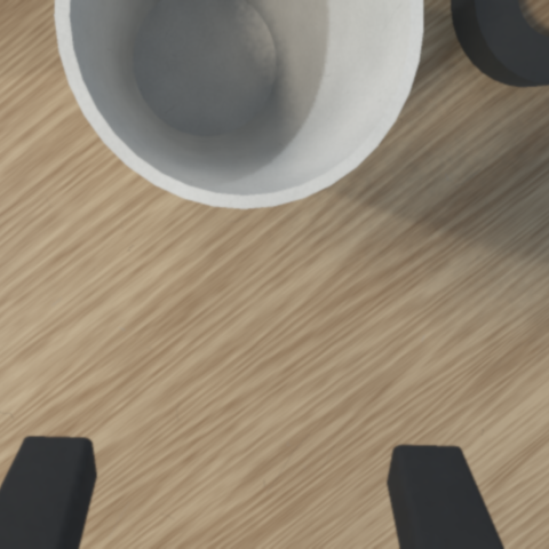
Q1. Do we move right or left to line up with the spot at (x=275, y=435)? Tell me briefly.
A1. That's right.

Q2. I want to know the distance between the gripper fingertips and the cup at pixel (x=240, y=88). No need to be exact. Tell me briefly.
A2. I'd put it at 17 cm.

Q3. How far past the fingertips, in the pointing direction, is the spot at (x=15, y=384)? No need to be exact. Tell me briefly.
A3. I'd say 13 cm.

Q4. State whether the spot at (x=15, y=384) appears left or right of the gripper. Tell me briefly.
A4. Confirmed: left.

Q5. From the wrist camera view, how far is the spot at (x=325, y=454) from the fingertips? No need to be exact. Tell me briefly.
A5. The spot at (x=325, y=454) is 20 cm away.

